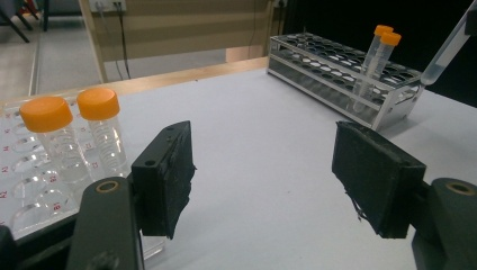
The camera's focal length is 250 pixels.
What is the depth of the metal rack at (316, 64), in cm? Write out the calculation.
Real size ≈ 25.6 cm
Opposite edges: (268, 55), (413, 106)
Size in the image = √((413 − 268)² + (106 − 55)²) = 154 px
Depth = focal length × real size ÷ size in the image = 250 × 25.6 ÷ 154 = 41.6 cm
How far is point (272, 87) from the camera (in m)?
0.450
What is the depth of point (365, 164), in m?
0.085
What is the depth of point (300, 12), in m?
1.418
